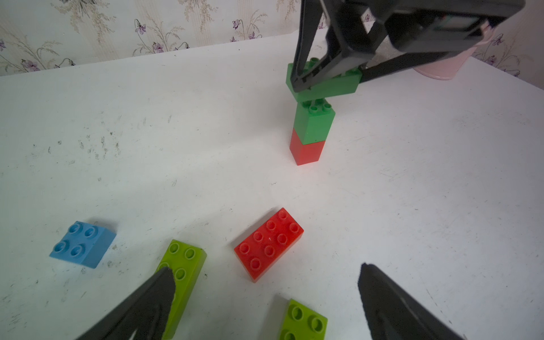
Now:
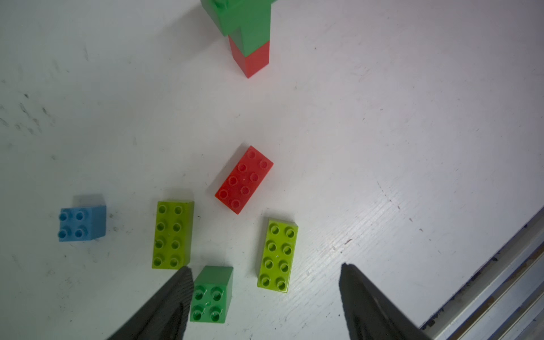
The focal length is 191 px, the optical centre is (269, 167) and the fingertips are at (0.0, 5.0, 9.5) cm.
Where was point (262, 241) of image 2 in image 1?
[274, 331]
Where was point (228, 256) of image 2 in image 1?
out of view
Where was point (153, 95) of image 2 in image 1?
[207, 154]
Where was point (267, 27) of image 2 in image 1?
[327, 129]
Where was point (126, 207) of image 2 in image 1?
[134, 242]
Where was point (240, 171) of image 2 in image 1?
[268, 228]
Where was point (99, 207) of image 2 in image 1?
[110, 231]
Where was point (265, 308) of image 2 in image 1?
out of view
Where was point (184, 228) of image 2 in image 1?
[187, 279]
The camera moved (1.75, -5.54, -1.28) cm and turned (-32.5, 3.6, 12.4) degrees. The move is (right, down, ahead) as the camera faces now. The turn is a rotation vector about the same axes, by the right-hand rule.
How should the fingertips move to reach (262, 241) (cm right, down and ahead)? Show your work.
Match in image 1: (274, 331)
Lens distortion: small
Without the rotation = (274, 331) rotated by (32.5, -3.6, -12.4) degrees = (279, 192)
Shift in y = 192 - 241 = -49 px
Pixels from centre = 192 - 167 = 25 px
Depth = (focal length * move down - pixels from centre * move ahead) / shift = (191 * (-5.54) - 25 * (-1.28)) / (-49) = (-1058.14 - (-32)) / (-49) = -1026.14 / (-49) = 20.9 cm
Right of the camera: about -0.7 cm
Down from the camera: about 7.7 cm
Offset = (right, down, depth) - fingertips = (-0.7, 7.7, 20.9) - (0.0, 5.0, 9.5) = (-0.7, 2.7, 11.4) cm
Would closing now pinch that exact spot? no
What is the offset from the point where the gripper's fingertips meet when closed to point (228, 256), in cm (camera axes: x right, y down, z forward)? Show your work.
Match in image 1: out of view, so can't triangulate
Estimated depth: about 21.3 cm
Right of the camera: about -4.5 cm
Down from the camera: about 9.3 cm
Offset = (right, down, depth) - fingertips = (-4.5, 9.3, 21.3) - (0.0, 5.0, 9.5) = (-4.5, 4.3, 11.8) cm
Would closing now pinch that exact spot? no
